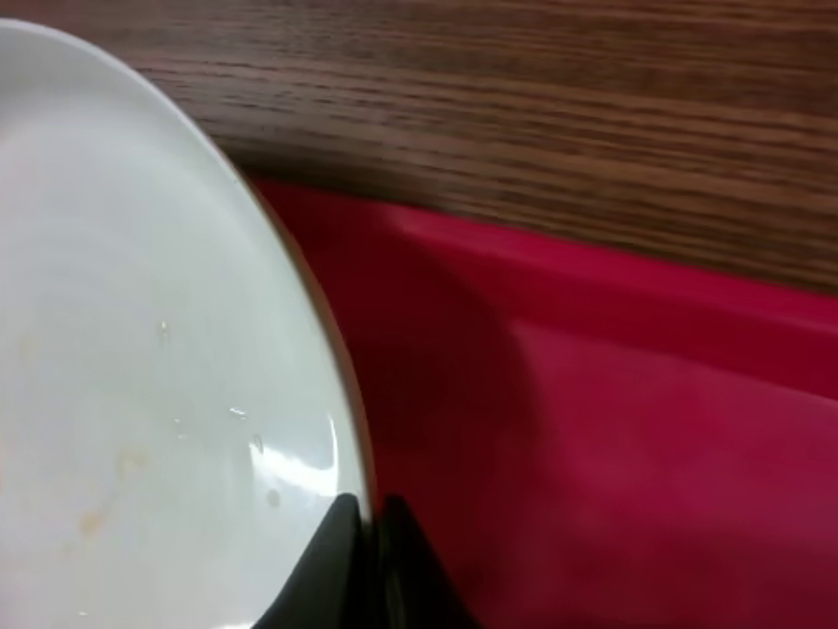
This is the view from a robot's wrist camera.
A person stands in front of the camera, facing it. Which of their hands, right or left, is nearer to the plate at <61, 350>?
right

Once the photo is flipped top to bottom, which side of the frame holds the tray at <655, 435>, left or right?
right

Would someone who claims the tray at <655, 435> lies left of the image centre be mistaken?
yes

